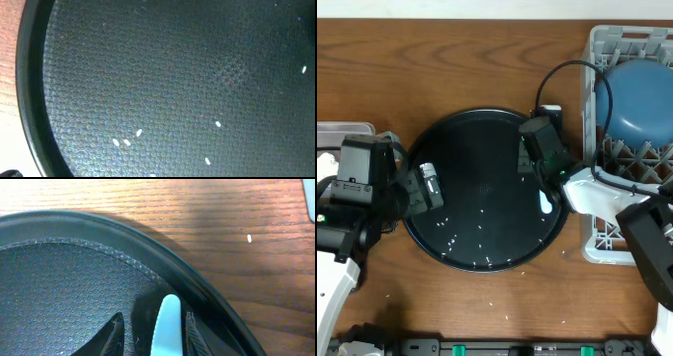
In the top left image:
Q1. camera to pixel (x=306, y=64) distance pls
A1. It's 311 mm away.

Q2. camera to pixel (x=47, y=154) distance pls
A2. It's 236 mm away.

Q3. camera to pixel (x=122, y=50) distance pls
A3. It's 258 mm away.

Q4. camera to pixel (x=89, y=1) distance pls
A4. It's 249 mm away.

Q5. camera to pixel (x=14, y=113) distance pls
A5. It's 240 mm away.

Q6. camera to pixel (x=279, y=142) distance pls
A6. It's 304 mm away.

